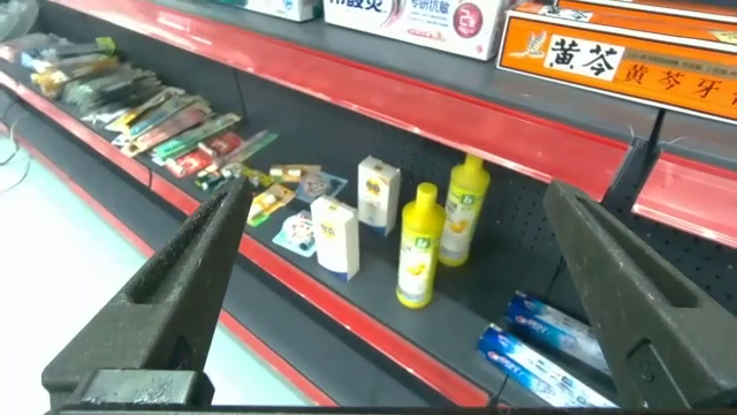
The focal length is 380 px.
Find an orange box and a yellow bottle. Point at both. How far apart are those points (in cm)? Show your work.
Orange box: pixel (659, 63), depth ≈ 26.2 cm
Yellow bottle: pixel (423, 213), depth ≈ 50.4 cm
Gap in the image plane ≈ 16.6 cm
Depth gap = 50.4 - 26.2 = 24.2 cm
Straight-line distance = √(gap in the image plane² + depth gap²) = √(16.6² + 24.2²) = 29.3 cm
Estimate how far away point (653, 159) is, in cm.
24.5
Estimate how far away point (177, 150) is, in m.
0.92
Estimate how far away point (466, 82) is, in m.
0.30
